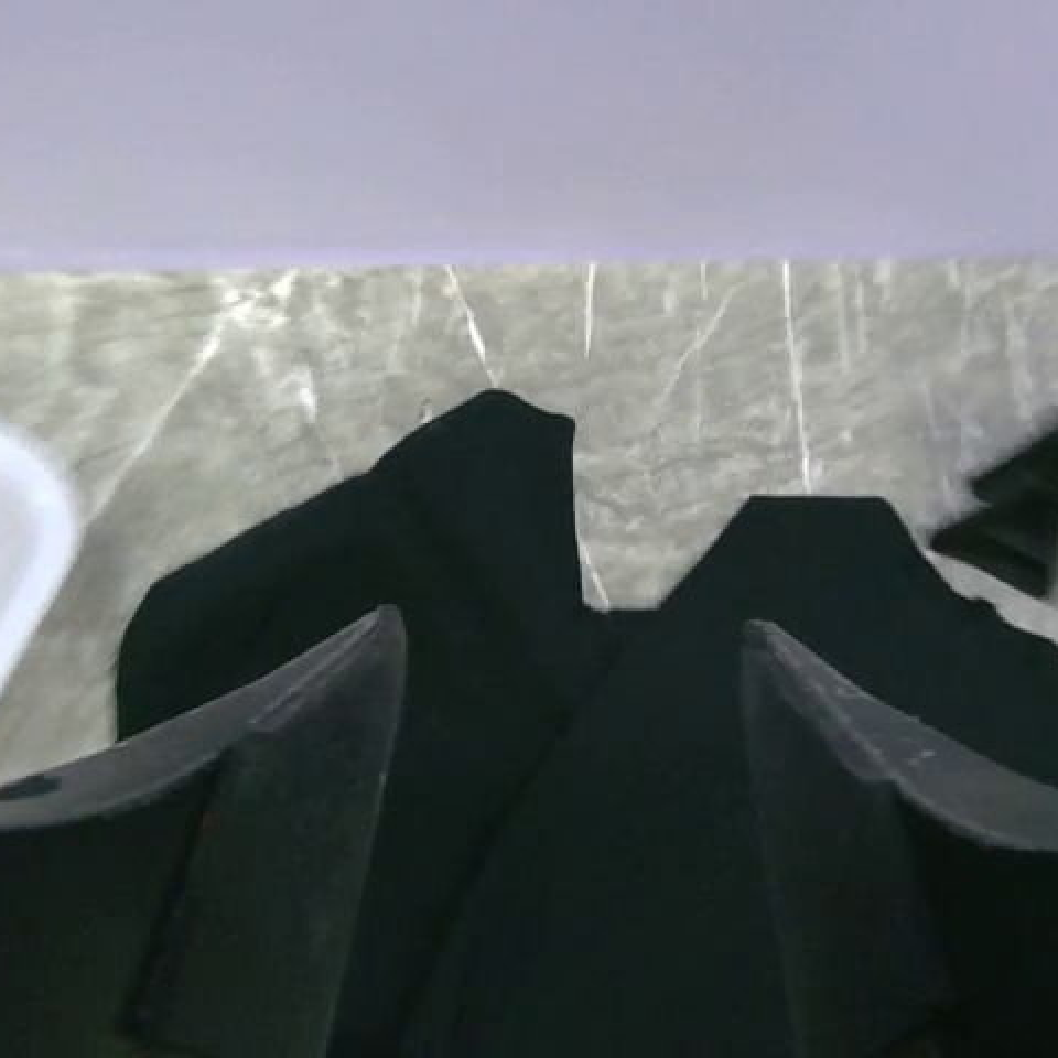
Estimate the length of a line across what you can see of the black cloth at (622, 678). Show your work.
Physical size ≈ 30.8 cm
Edges: (457, 409), (765, 910)
Apparent size = √((765 - 457)² + (910 - 409)²) = 588 px
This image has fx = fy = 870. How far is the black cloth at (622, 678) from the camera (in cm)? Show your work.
Distance = focal length × physical size / apparent size = 870 × 30.8 / 588 = 45.6 cm
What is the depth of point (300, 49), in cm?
33.8
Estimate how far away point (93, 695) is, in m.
0.363
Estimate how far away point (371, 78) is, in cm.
36.0
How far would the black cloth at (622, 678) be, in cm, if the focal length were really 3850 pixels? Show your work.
Distance = focal length × physical size / apparent size = 3850 × 30.8 / 588 = 201.7 cm
